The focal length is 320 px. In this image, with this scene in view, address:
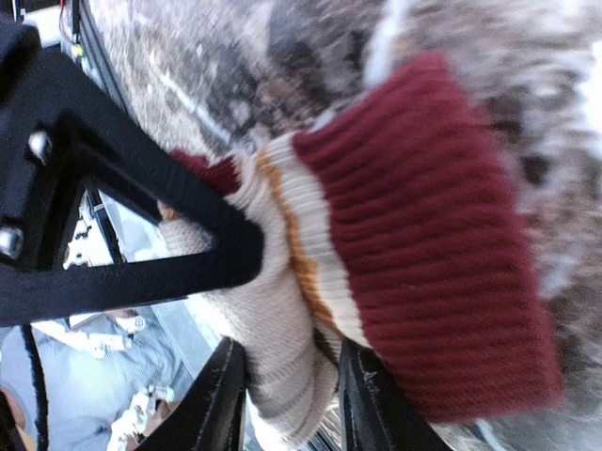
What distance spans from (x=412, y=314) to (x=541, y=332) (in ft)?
0.09

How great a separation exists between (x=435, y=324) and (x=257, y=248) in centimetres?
4.8

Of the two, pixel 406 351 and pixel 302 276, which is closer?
pixel 406 351

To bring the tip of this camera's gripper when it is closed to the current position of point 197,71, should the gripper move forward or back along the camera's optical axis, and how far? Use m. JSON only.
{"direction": "forward", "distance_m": 0.027}

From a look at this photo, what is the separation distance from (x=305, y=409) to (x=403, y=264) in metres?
0.06

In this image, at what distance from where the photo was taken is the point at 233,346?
0.237 feet

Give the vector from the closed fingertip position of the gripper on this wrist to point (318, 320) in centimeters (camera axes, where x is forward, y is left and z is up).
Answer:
(1.2, -0.7, 0.2)

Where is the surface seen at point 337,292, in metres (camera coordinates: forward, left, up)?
(0.079, -0.011, -0.017)

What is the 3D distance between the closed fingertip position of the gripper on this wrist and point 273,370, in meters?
0.01

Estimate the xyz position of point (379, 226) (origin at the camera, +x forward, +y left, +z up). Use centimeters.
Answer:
(6.5, -1.8, 0.0)

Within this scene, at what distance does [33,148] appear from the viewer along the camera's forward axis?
53 millimetres

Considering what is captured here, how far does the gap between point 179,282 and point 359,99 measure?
5.7 centimetres

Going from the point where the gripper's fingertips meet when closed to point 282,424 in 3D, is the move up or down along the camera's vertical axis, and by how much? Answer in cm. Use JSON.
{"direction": "down", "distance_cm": 2.9}

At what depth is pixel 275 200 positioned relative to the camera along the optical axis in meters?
0.09

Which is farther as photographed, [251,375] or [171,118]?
[171,118]

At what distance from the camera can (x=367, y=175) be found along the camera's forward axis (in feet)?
0.21

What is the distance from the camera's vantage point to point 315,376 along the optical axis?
3.71 inches

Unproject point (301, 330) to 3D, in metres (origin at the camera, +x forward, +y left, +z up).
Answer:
(0.089, -0.003, -0.030)

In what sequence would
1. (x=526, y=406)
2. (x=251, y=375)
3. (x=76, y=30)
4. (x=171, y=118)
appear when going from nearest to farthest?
(x=526, y=406), (x=251, y=375), (x=171, y=118), (x=76, y=30)

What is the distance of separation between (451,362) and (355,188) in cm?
4.4

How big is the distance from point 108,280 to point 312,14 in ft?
0.24

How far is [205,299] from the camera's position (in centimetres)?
8.2

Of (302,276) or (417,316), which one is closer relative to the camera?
(417,316)

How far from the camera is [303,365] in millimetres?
88

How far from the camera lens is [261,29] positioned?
0.240 feet

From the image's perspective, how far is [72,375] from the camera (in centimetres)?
80.1

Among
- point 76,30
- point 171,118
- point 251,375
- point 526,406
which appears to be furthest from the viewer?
point 76,30
